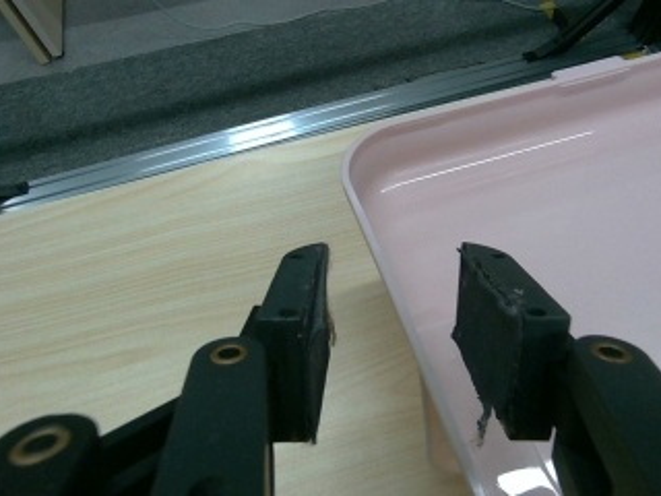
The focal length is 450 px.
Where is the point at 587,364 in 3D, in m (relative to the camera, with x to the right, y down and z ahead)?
(0.038, 0.017, 0.063)

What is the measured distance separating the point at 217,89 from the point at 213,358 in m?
1.250

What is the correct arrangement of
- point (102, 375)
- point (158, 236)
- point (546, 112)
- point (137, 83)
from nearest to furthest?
1. point (546, 112)
2. point (102, 375)
3. point (158, 236)
4. point (137, 83)

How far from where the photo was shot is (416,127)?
160 mm

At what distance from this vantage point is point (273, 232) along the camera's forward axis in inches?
10.14

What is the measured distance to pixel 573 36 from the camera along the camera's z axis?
1.119 metres

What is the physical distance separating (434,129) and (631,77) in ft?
0.276

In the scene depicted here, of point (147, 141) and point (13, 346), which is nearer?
point (13, 346)

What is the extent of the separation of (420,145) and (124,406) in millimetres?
179

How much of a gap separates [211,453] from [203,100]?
125.0cm

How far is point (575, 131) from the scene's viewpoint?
0.180 metres

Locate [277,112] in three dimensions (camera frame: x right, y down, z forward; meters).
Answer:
(-0.133, -0.347, 1.161)

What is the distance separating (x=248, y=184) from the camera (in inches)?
10.83

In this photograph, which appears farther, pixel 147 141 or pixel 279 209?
pixel 147 141

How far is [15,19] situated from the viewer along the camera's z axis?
3.881 feet

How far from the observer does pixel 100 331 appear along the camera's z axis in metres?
0.235

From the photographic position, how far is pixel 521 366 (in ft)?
0.237
